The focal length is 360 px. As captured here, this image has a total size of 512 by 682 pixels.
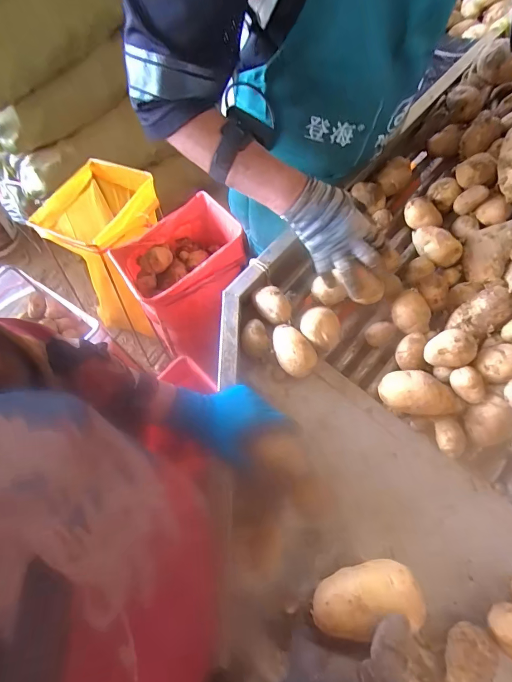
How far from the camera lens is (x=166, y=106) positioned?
1.471ft

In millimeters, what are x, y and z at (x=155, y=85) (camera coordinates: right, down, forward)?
(-124, -314, 446)

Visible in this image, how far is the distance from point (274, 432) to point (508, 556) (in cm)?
33.0

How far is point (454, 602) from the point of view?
44.6 centimetres

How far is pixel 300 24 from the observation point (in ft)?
1.366

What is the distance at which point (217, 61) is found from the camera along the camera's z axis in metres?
0.434

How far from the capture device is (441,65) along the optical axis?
0.906 m

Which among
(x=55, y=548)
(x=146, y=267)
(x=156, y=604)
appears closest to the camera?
(x=55, y=548)

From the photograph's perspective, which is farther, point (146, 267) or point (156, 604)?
point (146, 267)

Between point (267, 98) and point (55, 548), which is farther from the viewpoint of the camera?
point (267, 98)

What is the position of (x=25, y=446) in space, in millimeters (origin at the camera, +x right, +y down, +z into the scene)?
(-141, 65, 221)

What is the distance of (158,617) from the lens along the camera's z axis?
0.230m

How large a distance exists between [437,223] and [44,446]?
64.9cm

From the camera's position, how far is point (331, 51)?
44.7 cm

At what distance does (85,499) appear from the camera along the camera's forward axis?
229 millimetres

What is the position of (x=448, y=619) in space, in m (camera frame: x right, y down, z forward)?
(0.234, 0.339, 0.440)

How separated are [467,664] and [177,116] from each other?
28.59 inches

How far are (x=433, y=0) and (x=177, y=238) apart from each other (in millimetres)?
734

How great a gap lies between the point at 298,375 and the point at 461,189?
1.426 feet

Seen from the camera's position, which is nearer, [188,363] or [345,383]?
[345,383]

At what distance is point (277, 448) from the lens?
0.458 meters

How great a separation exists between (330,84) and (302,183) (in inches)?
5.52

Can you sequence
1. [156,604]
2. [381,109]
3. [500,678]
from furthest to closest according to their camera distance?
1. [381,109]
2. [500,678]
3. [156,604]
